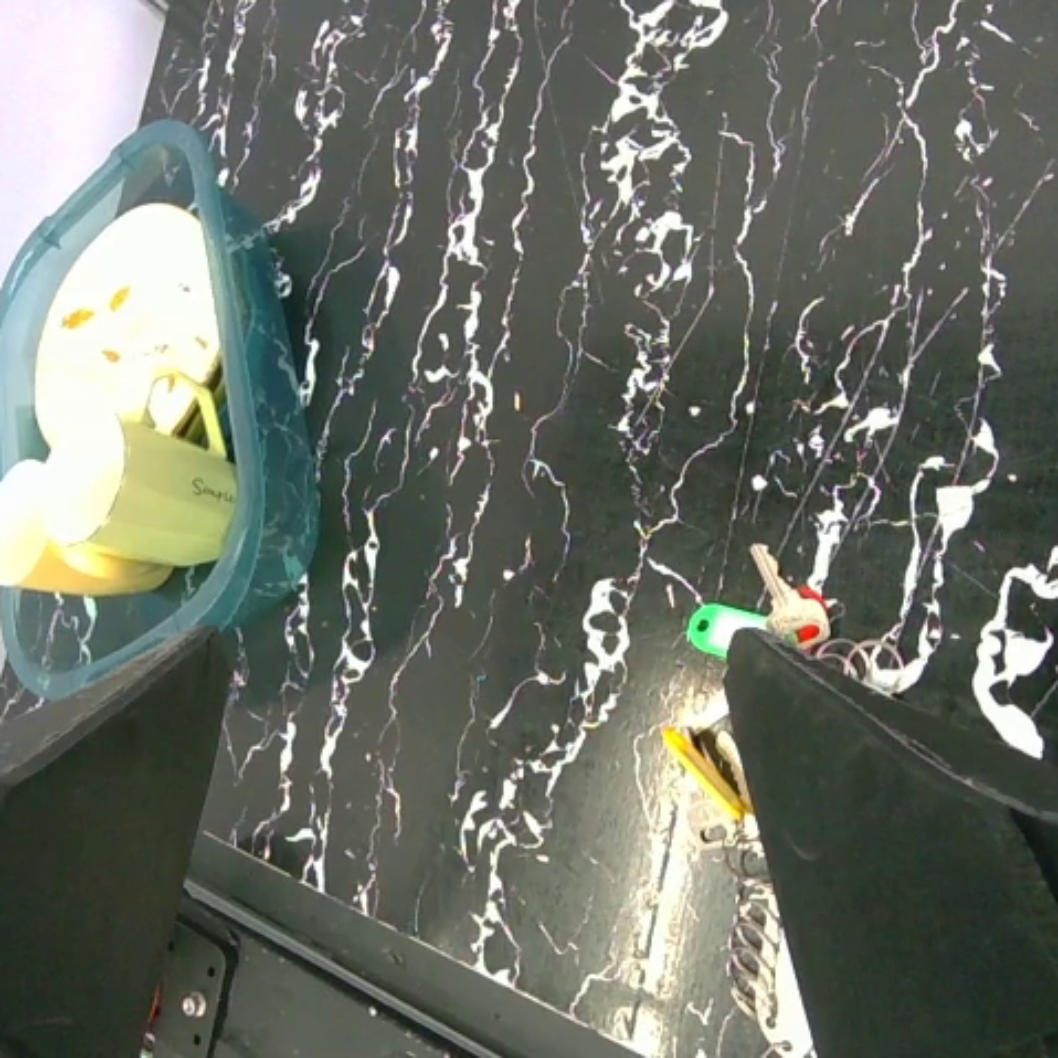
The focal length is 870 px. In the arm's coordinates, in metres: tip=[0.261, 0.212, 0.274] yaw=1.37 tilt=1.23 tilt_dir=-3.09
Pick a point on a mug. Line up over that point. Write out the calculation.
Mug: at (138, 493)
Spot straight below the gripper: (844, 723)
Offset right in the image ≈ -0.330 m
Offset up in the image ≈ 0.134 m
Image right, in the arm's axes = (cos(yaw), sin(yaw)) = (cos(1.37), sin(1.37)) = (0.199, 0.980)
Image up, in the arm's axes = (-sin(yaw), cos(yaw)) = (-0.980, 0.199)
Move = offset right × image right + offset up × image up = -0.330 × (0.199, 0.980) + 0.134 × (-0.980, 0.199) = (-0.197, -0.297) m
Target = tip + move = (0.261, 0.212) + (-0.197, -0.297) = (0.064, -0.085) m
Distance to move = √((-0.197)² + (-0.297)²) = 0.356 m
Lined up before moving (within 0.02 m)? 0.356 ≥ 0.02, so no
